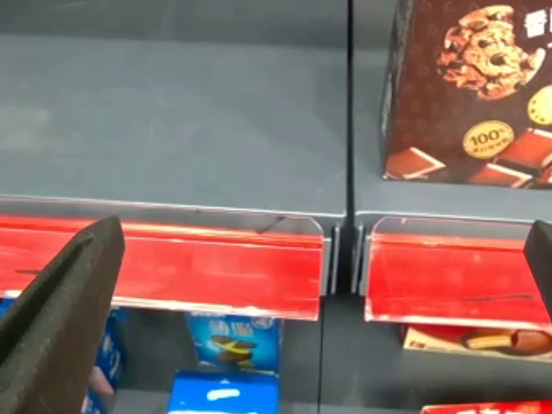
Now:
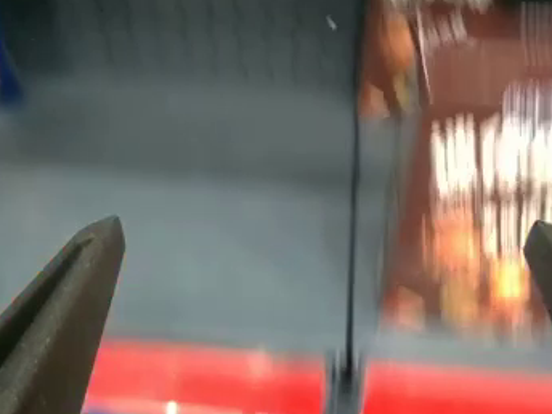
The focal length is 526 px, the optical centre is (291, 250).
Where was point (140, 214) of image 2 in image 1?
[90, 78]
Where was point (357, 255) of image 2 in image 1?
[354, 113]
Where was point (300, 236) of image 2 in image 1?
[285, 95]
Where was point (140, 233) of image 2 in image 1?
[90, 98]
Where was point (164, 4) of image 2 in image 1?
out of view
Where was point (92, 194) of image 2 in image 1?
[31, 60]
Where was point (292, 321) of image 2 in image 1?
[278, 186]
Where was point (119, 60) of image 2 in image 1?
out of view
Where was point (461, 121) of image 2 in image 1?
out of view
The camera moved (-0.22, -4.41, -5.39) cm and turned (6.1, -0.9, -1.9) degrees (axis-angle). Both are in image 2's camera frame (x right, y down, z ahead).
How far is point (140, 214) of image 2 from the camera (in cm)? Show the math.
In image 1: (90, 78)
Lens distortion: small
With the camera's turn undone = (90, 78) rotated by (-6.1, 0.9, 1.9) degrees = (110, 133)
Shift in y = 133 - 214 = -81 px
Pixels from centre = 133 - 250 = -117 px
Depth = (focal length * move down - pixels from centre * move ahead) / shift = (526 * (-4.41) - (-117) * (-5.39)) / (-81) = (-2319.66 - 630.63) / (-81) = -2950.29 / (-81) = 36.4 cm
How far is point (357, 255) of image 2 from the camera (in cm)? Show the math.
In image 1: (354, 113)
Lens distortion: small
With the camera's turn undone = (354, 113) rotated by (-6.1, 0.9, 1.9) degrees = (364, 173)
Shift in y = 173 - 255 = -82 px
Pixels from centre = 173 - 250 = -77 px
Depth = (focal length * move down - pixels from centre * move ahead) / shift = (526 * (-4.41) - (-77) * (-5.39)) / (-82) = (-2319.66 - 415.03) / (-82) = -2734.69 / (-82) = 33.3 cm
